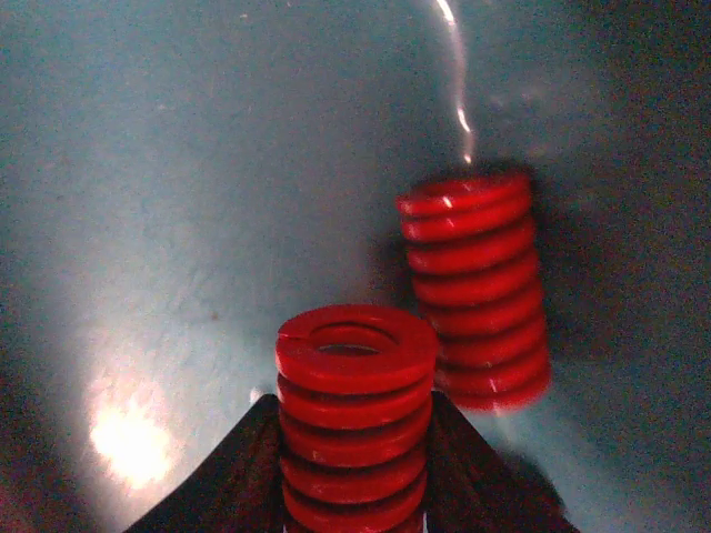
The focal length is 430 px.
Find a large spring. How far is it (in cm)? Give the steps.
Location: (353, 363)
Edges: (280, 419), (429, 419)
Span in the image = 429 − 280 = 149 px
Physical span ≈ 2.7 cm
Depth = focal length × physical span ÷ span in the image = 430 × 2.7 ÷ 149 = 7.8 cm
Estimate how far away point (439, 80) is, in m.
0.100
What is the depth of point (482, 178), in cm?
9.8
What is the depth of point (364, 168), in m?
0.104
